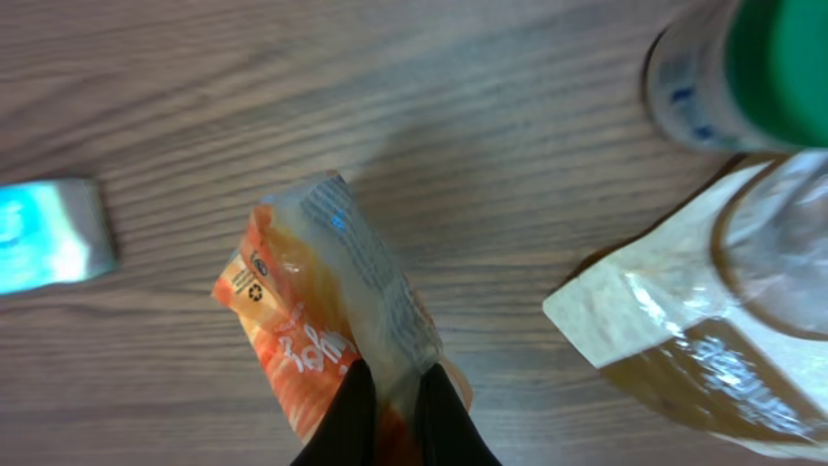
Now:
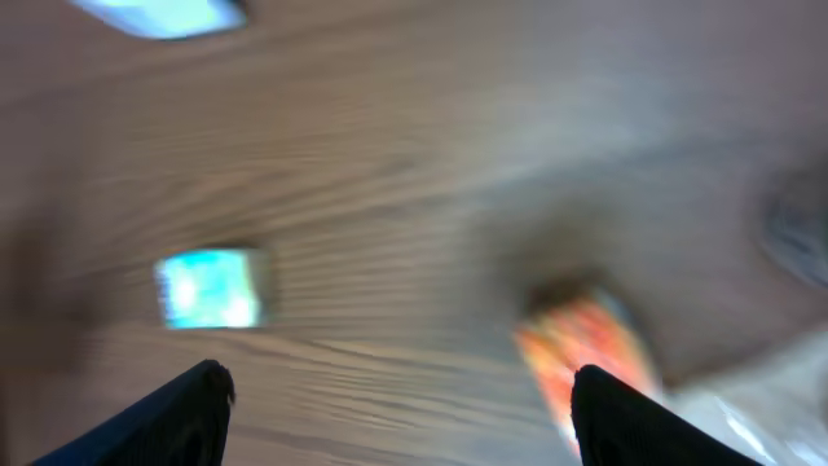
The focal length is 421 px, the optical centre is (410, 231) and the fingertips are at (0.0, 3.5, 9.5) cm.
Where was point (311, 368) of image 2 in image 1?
[179, 320]
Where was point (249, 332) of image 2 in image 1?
[92, 289]
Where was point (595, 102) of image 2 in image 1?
out of view
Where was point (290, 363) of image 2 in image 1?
[152, 319]
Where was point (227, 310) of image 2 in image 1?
[55, 257]
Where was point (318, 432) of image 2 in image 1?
[199, 394]
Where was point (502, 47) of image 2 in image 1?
out of view
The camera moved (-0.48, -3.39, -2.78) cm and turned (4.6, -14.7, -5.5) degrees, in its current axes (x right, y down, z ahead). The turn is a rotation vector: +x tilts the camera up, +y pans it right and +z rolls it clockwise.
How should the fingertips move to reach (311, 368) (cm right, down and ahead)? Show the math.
Same point in image 1: (179, 320)
Lens distortion: small
Without the rotation = (179, 320) rotated by (-4.6, 14.7, 5.5) degrees = (294, 329)
Shift in y = 329 - 368 = -39 px
Pixels from centre = 329 - 231 = 98 px
Depth = (focal length · move down - pixels from centre · move ahead) / shift = (421 · (-3.39) - 98 · (-2.78)) / (-39) = (-1427.19 - (-272.44)) / (-39) = -1154.75 / (-39) = 29.6 cm
Right of the camera = (x - centre x) · depth / focal length = (311 - 410) · 29.6 / 421 = -7.0 cm
Down from the camera = (y - centre y) · depth / focal length = (368 - 231) · 29.6 / 421 = 9.6 cm
Offset = (right, down, depth) - fingertips = (-7.0, 9.6, 29.6) - (0.0, 3.5, 9.5) = (-7.0, 6.1, 20.1) cm
Between the fingers? no
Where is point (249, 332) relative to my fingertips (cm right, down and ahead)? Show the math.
Same point in image 1: (92, 289)
Lens distortion: small
Without the rotation = (92, 289) rotated by (-4.6, 14.7, 5.5) degrees = (230, 291)
Shift in y = 291 - 332 = -41 px
Pixels from centre = 291 - 231 = 60 px
Depth = (focal length · move down - pixels from centre · move ahead) / shift = (421 · (-3.39) - 60 · (-2.78)) / (-41) = (-1427.19 - (-166.8)) / (-41) = -1260.39 / (-41) = 30.7 cm
Right of the camera = (x - centre x) · depth / focal length = (249 - 410) · 30.7 / 421 = -11.7 cm
Down from the camera = (y - centre y) · depth / focal length = (332 - 231) · 30.7 / 421 = 7.4 cm
Offset = (right, down, depth) - fingertips = (-11.7, 7.4, 30.7) - (0.0, 3.5, 9.5) = (-11.7, 3.9, 21.2) cm
Between the fingers? no
